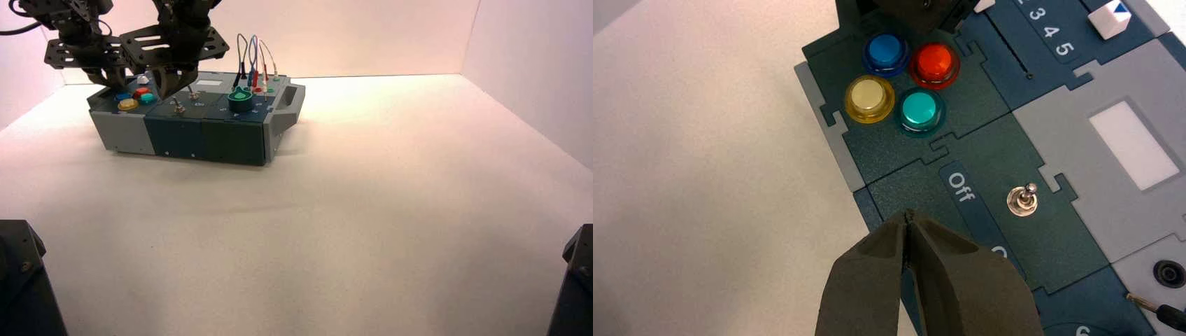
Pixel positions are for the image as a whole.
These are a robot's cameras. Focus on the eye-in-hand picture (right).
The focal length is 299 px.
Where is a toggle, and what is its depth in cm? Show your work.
Location: (1022, 200)
Opposite edges: (1006, 202), (1036, 199)
Span in the image = √((1036 - 1006)² + (202 - 199)²) = 30 px
True span ≈ 1.6 cm
Depth = focal length × true span / span in the image = 299 × 1.6 / 30 = 15.9 cm
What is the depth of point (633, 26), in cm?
34.7
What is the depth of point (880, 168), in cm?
18.2
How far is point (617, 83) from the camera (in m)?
0.33
